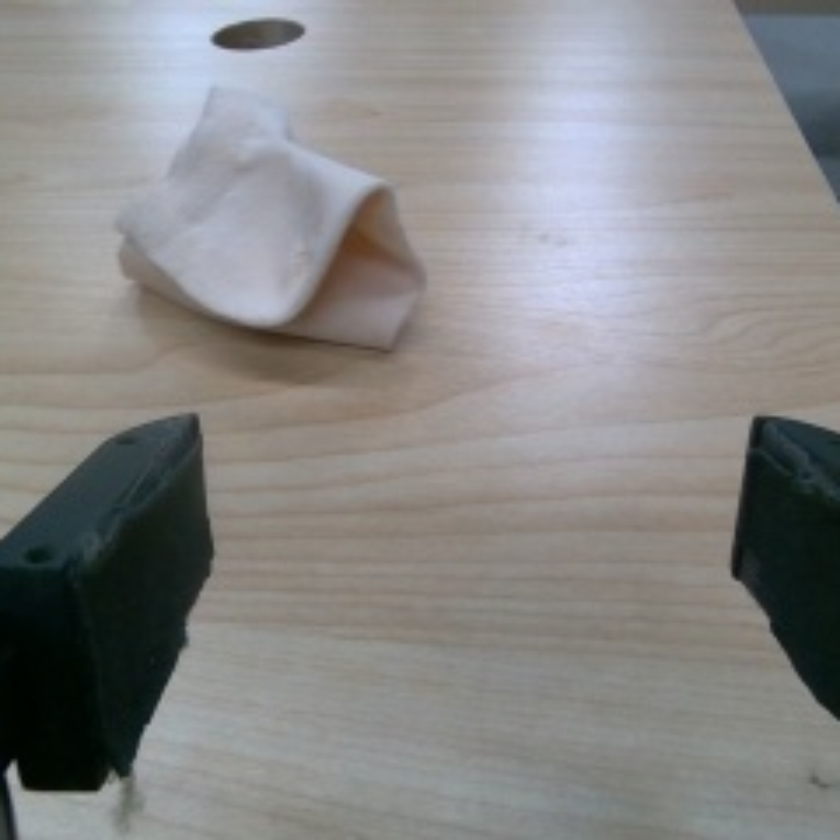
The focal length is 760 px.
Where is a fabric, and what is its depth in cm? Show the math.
Position in the image: (267, 239)
Endpoints: (229, 320), (338, 165)
Apparent size = sqrt((338 - 229)^2 + (320 - 165)^2) = 189 px
True size: about 4.9 cm
Distance = focal length * true size / apparent size = 760 * 4.9 / 189 = 19.7 cm
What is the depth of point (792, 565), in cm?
8.5
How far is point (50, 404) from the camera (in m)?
0.200
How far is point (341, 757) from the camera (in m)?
0.131
